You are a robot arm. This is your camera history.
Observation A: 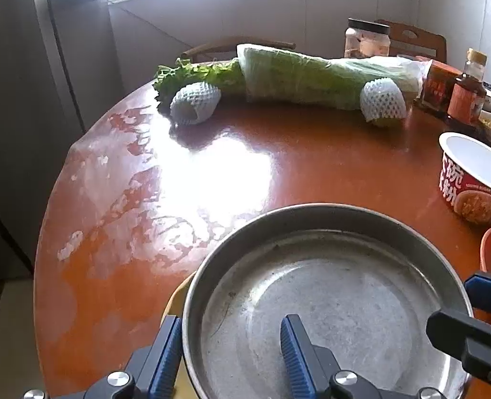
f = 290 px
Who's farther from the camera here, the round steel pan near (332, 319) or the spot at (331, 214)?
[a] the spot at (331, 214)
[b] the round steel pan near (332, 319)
a

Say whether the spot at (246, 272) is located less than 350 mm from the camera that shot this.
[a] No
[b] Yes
b

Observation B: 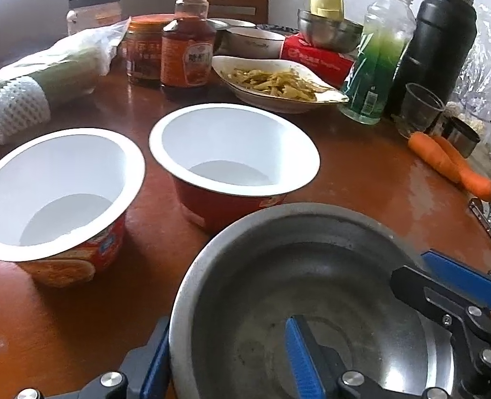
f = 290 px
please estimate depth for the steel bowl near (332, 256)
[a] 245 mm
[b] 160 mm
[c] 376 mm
b

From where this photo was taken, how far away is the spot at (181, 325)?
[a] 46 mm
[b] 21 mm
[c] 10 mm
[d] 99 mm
d

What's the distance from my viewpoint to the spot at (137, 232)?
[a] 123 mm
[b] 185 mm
b

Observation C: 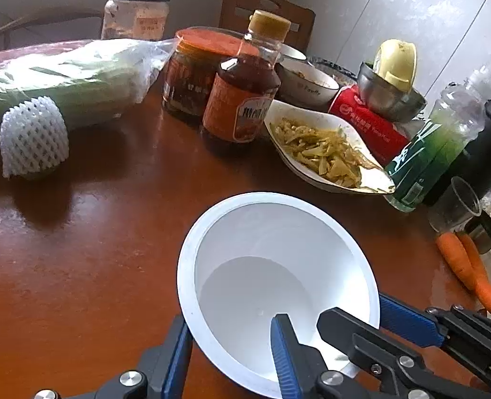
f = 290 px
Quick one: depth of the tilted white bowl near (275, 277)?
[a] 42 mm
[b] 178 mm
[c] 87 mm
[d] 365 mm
b

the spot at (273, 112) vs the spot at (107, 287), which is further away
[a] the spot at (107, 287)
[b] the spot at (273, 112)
b

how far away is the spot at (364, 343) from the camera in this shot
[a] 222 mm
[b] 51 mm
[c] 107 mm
c

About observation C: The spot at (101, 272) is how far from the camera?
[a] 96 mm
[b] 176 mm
b

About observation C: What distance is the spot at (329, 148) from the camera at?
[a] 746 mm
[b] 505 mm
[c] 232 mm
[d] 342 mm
d

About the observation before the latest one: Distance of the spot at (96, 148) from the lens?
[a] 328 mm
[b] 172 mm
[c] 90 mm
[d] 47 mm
b

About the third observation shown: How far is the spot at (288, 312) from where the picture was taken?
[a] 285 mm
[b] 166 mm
b

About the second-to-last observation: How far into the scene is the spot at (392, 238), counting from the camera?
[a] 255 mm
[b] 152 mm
b

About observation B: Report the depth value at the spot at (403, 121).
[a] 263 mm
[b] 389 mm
b

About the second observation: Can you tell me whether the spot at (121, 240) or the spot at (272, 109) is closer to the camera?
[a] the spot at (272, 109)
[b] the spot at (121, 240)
b

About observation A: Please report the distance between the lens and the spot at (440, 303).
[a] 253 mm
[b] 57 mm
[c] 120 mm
c

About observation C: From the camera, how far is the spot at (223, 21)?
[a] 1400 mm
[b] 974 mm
b

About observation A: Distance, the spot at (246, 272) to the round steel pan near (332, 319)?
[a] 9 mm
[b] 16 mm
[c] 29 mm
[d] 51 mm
d

